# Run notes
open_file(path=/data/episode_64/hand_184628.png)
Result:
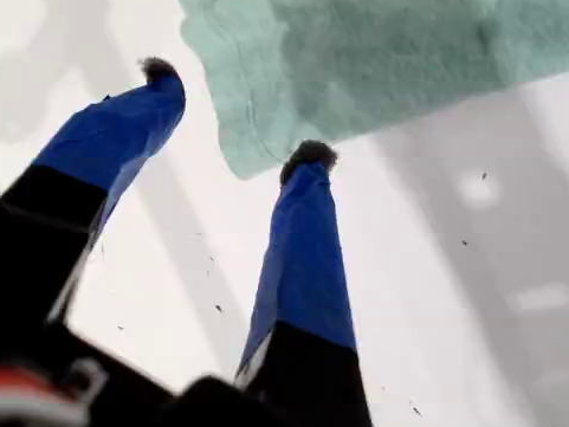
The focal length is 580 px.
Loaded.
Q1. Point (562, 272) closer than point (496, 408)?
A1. yes

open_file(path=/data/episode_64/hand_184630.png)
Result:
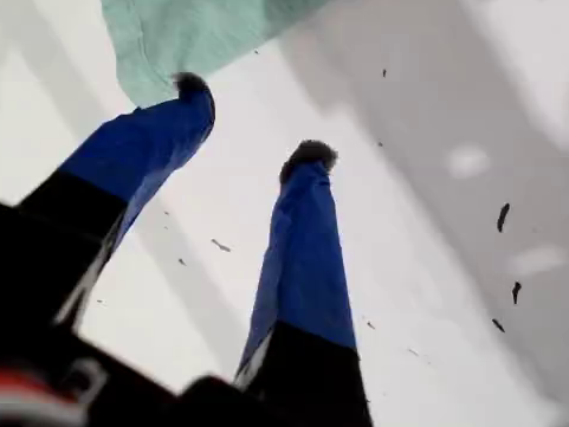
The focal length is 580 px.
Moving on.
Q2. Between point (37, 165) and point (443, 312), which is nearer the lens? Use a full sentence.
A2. From the camera's viewpoint, the closer of point (443, 312) and point (37, 165) is point (443, 312).

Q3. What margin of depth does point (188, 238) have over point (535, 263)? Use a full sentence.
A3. Subtracting the depth of point (535, 263) from that of point (188, 238) gives 8.8 cm.

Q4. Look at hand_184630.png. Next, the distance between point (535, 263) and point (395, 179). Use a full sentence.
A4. distance from point (535, 263) to point (395, 179) is roughly 5.6 cm

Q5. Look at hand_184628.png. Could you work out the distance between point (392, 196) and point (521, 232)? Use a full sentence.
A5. The segment joining point (392, 196) and point (521, 232) has a length of 4.6 cm.

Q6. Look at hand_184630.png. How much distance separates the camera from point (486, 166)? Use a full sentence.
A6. The depth of point (486, 166) is 19.6 cm.

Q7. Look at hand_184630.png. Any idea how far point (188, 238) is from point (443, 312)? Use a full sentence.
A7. A string stretched from point (188, 238) to point (443, 312) would measure 12.9 cm.

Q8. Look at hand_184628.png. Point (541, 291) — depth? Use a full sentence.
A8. The z-distance from the camera to point (541, 291) is 20.4 cm.

